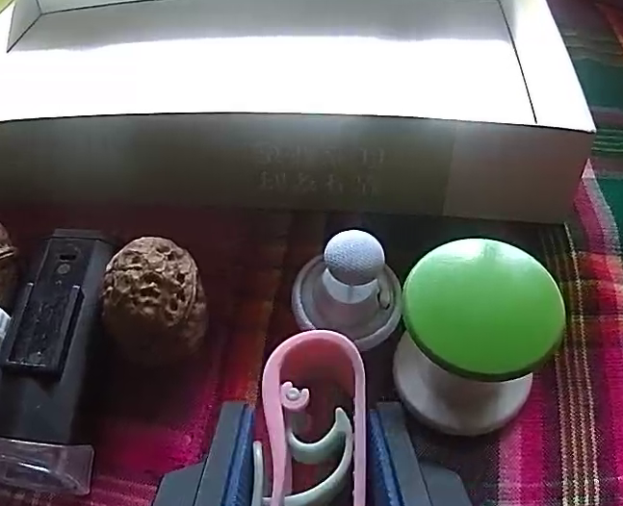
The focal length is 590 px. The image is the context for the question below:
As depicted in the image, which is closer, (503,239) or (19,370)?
(19,370)

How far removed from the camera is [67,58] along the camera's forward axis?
9.61 inches

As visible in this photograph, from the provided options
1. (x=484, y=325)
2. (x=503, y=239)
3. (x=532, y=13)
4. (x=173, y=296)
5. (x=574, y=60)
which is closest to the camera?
(x=484, y=325)

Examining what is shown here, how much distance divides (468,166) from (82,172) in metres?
0.112

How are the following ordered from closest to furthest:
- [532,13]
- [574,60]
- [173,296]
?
1. [173,296]
2. [532,13]
3. [574,60]

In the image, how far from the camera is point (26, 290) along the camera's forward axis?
0.440 ft

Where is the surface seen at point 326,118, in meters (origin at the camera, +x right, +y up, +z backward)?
(0.004, 0.033, -0.145)

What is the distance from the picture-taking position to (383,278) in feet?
0.444

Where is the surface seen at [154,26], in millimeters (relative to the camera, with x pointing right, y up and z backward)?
(-72, 105, -254)

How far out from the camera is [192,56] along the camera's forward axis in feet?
0.764

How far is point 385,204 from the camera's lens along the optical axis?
6.52 inches

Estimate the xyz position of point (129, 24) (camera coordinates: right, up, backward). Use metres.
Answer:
(-0.086, 0.109, -0.258)

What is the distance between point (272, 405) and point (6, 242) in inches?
3.55

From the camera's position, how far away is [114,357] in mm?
145

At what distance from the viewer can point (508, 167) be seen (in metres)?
0.150

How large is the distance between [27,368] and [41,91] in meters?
0.153

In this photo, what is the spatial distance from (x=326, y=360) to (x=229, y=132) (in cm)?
6.6

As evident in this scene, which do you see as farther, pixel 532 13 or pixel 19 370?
pixel 532 13

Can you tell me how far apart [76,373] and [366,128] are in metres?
0.091

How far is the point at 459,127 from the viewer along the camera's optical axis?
142 mm

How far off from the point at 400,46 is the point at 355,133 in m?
0.100

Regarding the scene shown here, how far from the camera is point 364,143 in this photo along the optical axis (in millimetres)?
150
